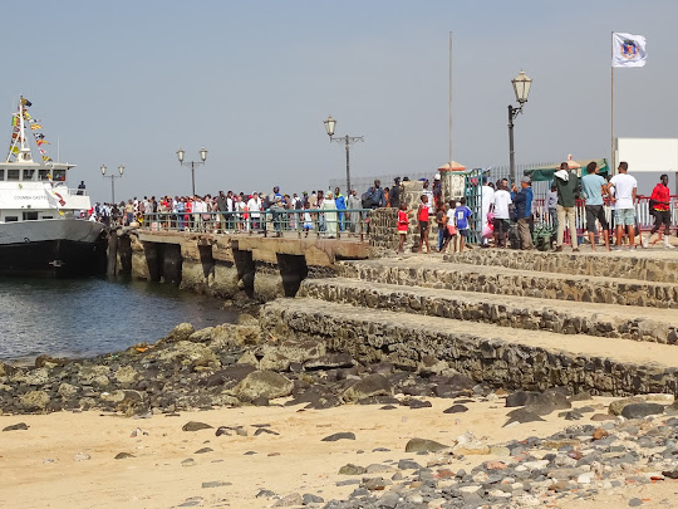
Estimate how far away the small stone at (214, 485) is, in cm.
780.5
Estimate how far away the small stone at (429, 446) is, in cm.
829.7
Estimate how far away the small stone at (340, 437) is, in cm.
971.9
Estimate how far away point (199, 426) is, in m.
11.055
